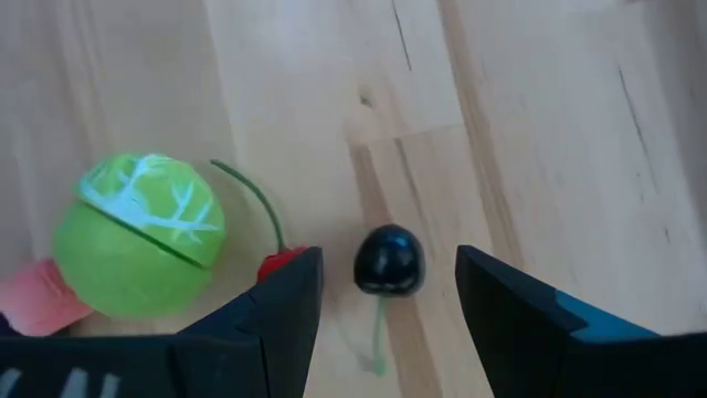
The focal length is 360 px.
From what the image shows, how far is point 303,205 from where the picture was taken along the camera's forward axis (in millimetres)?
142

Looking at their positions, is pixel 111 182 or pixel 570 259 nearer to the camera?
pixel 111 182

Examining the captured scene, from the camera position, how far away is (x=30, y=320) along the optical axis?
12.2 centimetres

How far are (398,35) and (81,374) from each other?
0.145 meters

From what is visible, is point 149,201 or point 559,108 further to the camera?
point 559,108

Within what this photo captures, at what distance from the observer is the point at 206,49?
14.8 centimetres

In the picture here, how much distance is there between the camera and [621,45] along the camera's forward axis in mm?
143

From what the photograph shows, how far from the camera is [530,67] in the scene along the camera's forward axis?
0.472 feet

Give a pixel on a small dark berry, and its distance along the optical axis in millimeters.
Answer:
[388,262], 118 millimeters

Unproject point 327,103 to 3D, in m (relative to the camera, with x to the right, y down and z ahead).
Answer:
(-0.013, -0.039, 0.144)

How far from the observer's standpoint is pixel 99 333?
14.3 cm

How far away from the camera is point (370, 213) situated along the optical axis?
0.474ft

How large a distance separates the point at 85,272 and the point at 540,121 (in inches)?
6.66

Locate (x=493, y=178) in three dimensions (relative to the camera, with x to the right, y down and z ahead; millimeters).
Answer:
(54, -9, 145)

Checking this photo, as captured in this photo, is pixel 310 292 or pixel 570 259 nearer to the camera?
pixel 310 292

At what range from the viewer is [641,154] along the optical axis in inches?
5.60

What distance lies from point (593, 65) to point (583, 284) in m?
0.088

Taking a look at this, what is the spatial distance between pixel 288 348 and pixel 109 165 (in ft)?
0.295

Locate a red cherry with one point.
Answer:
(283, 263)
